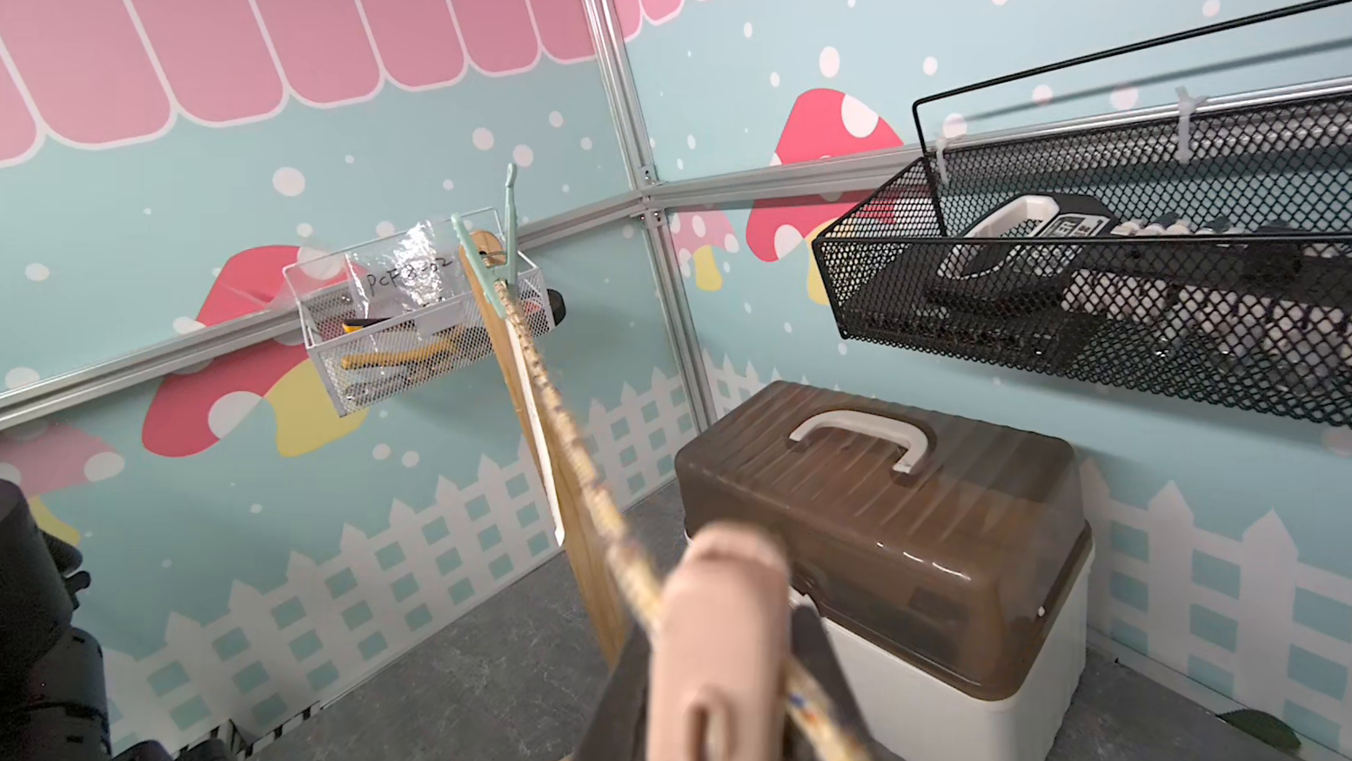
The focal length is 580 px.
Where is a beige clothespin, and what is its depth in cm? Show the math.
Pixel: (738, 746)
Edges: (649, 692), (779, 701)
Apparent size = √((779 - 649)² + (701 - 692)²) = 130 px
True size ≈ 1.6 cm
Depth = focal length × true size / apparent size = 580 × 1.6 / 130 = 7.1 cm
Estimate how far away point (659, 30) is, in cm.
79.5
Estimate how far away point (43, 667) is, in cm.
23.5
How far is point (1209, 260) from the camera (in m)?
0.295
